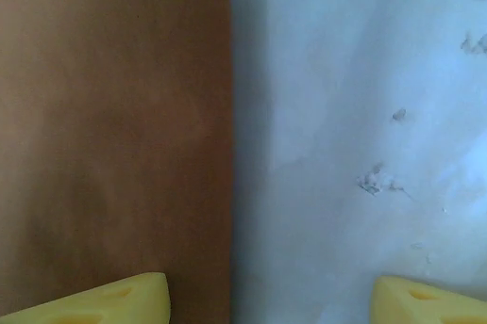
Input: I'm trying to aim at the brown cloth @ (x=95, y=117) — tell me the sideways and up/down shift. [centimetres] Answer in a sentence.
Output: It needs 5 cm left and 4 cm up.
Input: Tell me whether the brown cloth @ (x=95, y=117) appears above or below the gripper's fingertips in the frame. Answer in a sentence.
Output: The brown cloth @ (x=95, y=117) appears above the gripper's fingertips in the frame.
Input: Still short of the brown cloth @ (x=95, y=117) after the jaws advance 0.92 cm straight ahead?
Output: Yes
